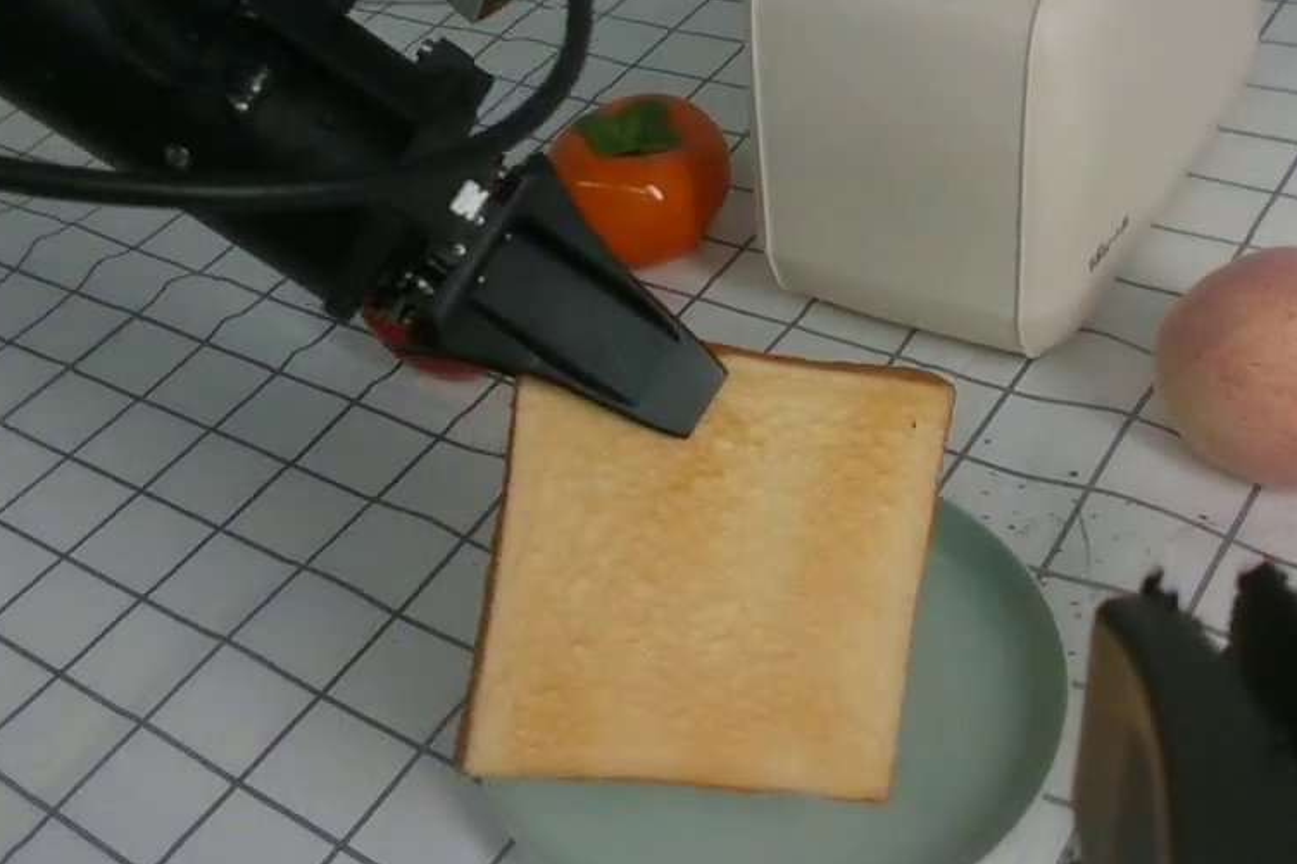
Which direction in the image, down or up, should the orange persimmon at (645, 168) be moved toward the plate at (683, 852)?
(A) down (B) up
(A)
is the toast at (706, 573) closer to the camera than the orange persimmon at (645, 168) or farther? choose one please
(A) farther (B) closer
(B)
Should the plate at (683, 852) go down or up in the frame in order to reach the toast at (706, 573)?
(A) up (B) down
(A)
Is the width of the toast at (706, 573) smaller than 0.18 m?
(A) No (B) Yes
(B)
